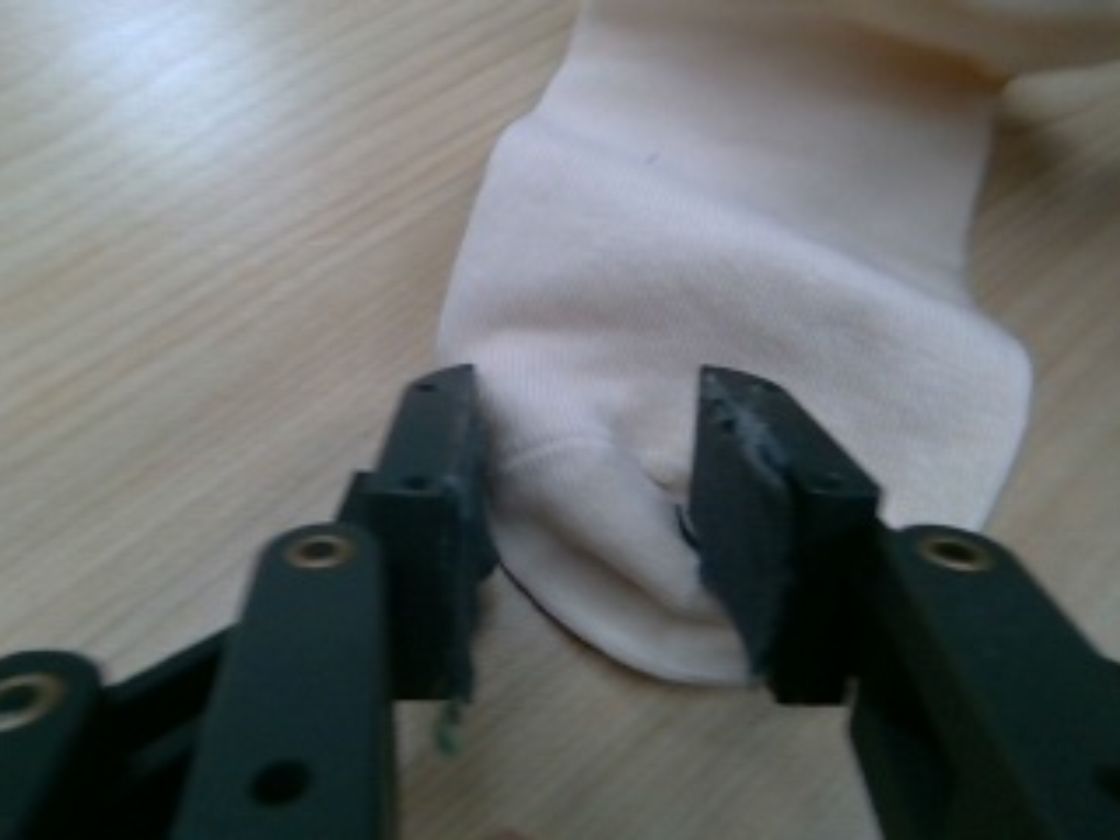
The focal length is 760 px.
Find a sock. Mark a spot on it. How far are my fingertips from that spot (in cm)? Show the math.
Where the fingertips would meet: at (576, 470), depth ≈ 11.4 cm
Sock: at (719, 222), depth ≈ 10.7 cm
Ahead = object depth - fingertip depth = 10.7 - 11.4 = -0.7 cm
Right of the fingertips ≈ 2.0 cm
Down from the fingertips ≈ -3.5 cm
Total distance = √(ahead² + right² + down²) = √((-0.7)² + 2.0² + (-3.5)²) = 4.1 cm
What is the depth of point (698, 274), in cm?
10.3
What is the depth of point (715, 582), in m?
0.087
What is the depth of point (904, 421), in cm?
10.3
